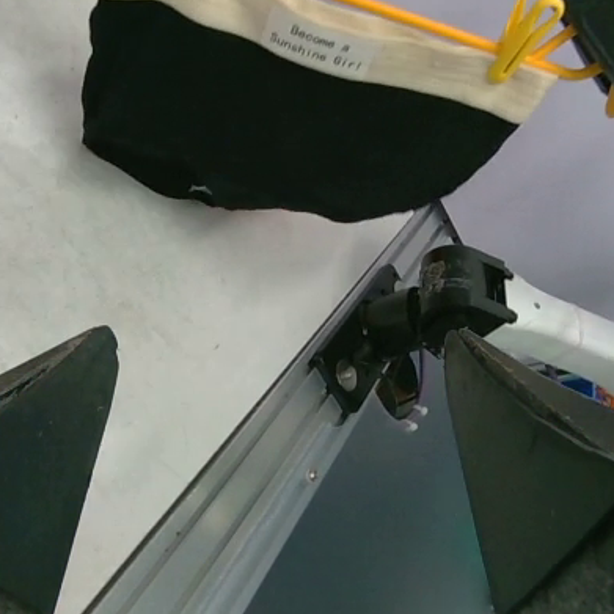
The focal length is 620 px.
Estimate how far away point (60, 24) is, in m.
0.456
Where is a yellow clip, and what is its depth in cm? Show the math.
Location: (523, 33)
Endpoints: (506, 25), (540, 42)
Size in the image = sqrt((540 - 506)**2 + (42 - 25)**2) = 38 px
Physical size ~ 2.0 cm
Distance = focal length * physical size / size in the image = 620 * 2.0 / 38 = 32.6 cm
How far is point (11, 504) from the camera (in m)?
0.097
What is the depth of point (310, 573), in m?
0.473
